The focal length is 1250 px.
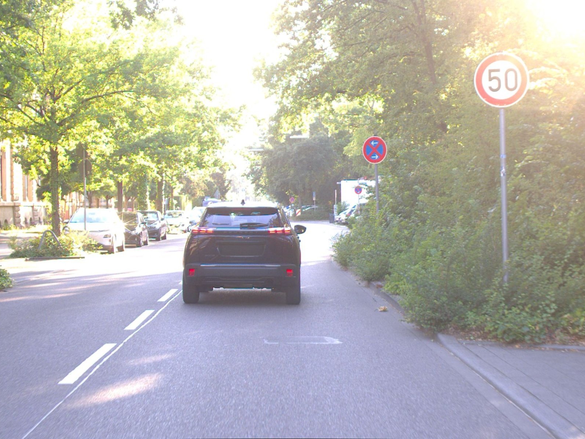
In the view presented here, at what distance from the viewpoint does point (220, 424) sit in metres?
8.63

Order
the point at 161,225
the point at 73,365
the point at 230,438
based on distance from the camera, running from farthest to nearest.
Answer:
the point at 161,225, the point at 73,365, the point at 230,438

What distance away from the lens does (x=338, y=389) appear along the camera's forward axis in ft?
33.4

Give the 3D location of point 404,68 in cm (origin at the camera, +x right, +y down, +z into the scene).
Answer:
(295, -396, 3308)

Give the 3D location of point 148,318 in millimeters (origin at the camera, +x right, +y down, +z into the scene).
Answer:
(-1878, 1281, 16289)

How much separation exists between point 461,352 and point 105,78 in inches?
1066

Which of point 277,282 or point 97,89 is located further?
point 97,89

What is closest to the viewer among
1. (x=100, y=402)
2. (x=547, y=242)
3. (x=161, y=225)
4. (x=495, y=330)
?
(x=100, y=402)

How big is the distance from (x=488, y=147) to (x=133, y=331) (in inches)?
322

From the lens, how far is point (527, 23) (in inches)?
876

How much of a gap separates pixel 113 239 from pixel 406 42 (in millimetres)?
16429

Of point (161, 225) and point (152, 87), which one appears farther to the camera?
point (161, 225)

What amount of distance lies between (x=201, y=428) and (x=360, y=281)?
16585 mm

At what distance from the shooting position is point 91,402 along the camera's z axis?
932cm

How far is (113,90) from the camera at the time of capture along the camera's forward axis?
3922cm

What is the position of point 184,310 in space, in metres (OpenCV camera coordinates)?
(-1.53, 1.28, 17.69)

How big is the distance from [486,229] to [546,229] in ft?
3.39

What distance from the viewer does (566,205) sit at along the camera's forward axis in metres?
19.0

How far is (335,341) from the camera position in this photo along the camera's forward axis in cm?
1374

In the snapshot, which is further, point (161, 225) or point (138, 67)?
point (161, 225)

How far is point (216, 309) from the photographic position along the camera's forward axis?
17.8 meters

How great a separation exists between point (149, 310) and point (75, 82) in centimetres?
2501

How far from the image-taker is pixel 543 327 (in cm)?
1288
